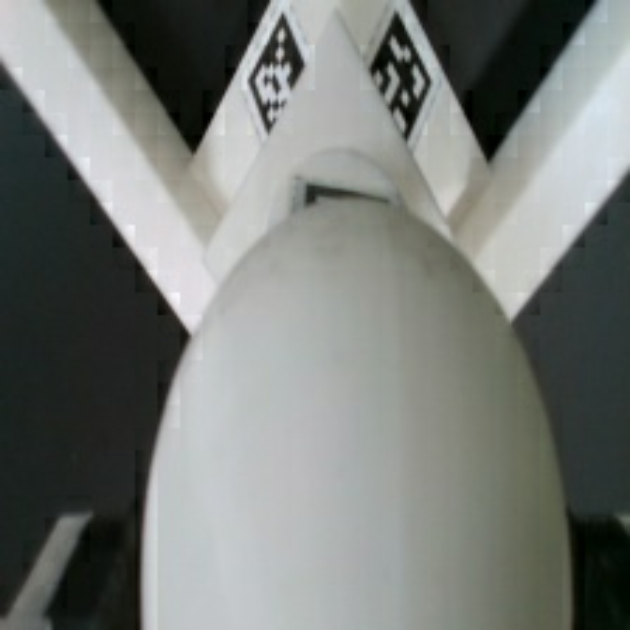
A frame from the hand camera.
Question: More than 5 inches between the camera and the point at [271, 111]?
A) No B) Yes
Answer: B

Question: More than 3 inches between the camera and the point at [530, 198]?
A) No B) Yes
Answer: B

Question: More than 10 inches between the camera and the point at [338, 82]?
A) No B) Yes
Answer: A

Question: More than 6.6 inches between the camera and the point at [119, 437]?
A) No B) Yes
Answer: B

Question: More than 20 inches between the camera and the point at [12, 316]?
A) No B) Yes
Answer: A

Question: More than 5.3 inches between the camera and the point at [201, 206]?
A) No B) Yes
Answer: B

